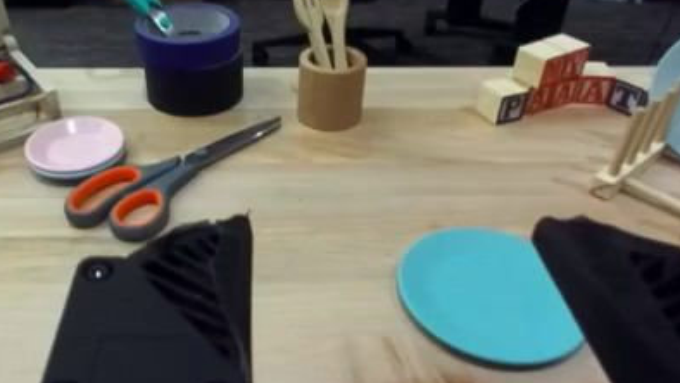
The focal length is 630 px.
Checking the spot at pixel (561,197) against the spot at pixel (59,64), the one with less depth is the spot at pixel (561,197).
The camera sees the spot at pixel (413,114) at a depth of 59.7 centimetres.
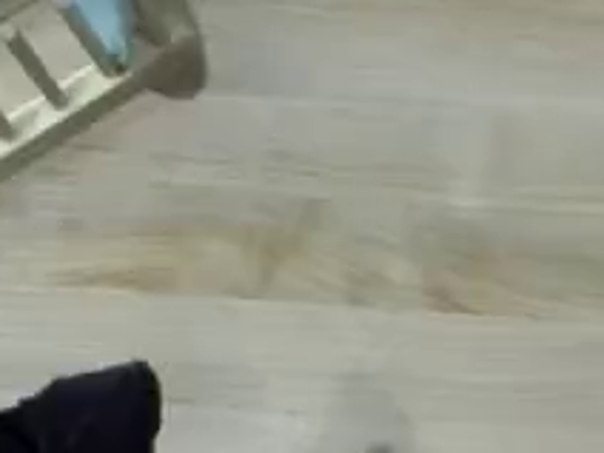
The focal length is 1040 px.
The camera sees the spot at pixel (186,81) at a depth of 46.9 centimetres.
